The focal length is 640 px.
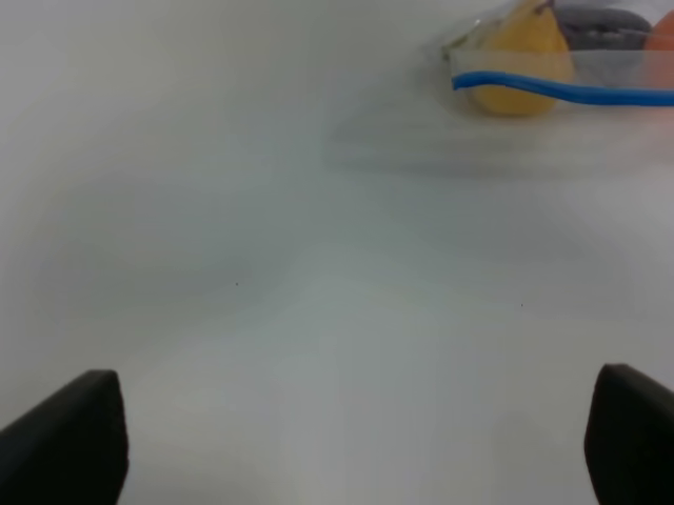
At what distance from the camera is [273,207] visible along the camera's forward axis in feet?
1.294

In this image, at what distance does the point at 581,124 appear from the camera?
442mm

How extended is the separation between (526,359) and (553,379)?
0.052ft

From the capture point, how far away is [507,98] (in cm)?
43.8

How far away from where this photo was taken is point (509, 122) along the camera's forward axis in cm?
44.4

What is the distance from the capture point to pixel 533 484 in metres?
0.287

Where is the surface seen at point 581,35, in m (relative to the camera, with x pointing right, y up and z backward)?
(0.177, 0.154, -0.465)

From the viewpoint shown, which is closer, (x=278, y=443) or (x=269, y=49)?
(x=278, y=443)

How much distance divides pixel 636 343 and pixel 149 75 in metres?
0.373

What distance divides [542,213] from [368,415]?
0.171 meters

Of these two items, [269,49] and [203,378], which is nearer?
[203,378]

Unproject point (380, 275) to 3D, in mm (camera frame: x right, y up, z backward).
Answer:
(25, -15, -361)

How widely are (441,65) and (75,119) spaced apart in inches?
10.54

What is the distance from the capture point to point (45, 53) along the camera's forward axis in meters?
0.497

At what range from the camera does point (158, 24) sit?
0.522 meters

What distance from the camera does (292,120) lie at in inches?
17.59

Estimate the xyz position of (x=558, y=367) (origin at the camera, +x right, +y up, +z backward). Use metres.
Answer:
(0.112, -0.060, -0.324)

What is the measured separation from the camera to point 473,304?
1.143 feet

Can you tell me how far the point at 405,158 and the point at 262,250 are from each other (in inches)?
4.68

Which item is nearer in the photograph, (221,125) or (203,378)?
(203,378)

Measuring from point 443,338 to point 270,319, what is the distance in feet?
0.303
